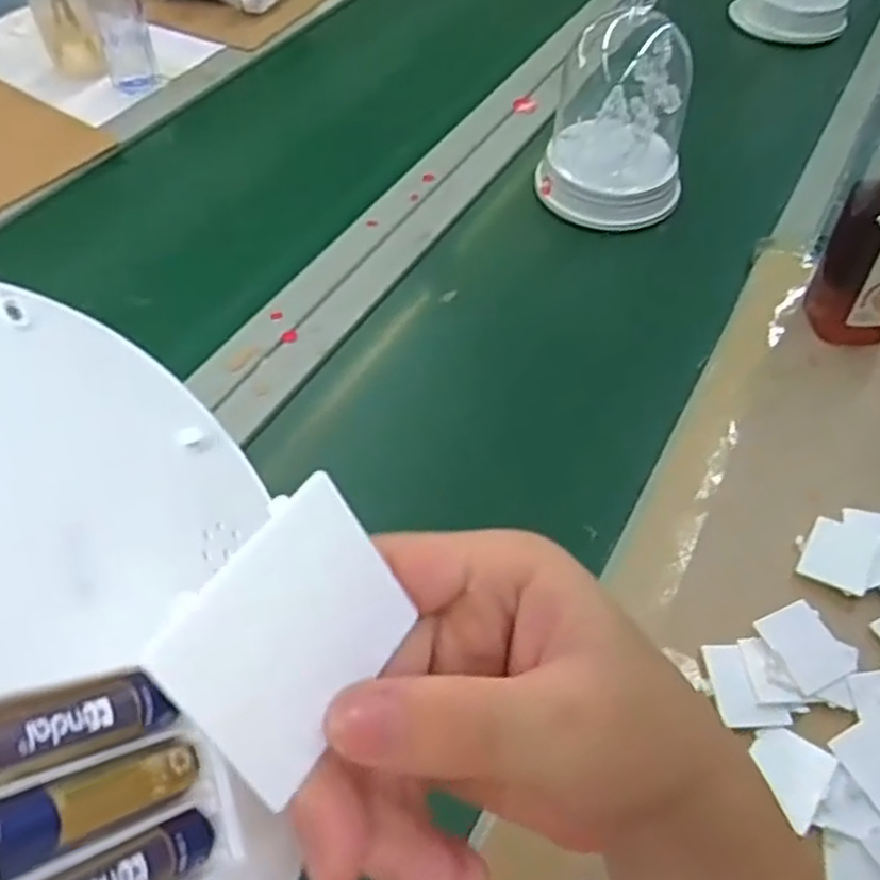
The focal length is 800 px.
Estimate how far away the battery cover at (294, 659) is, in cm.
17.3
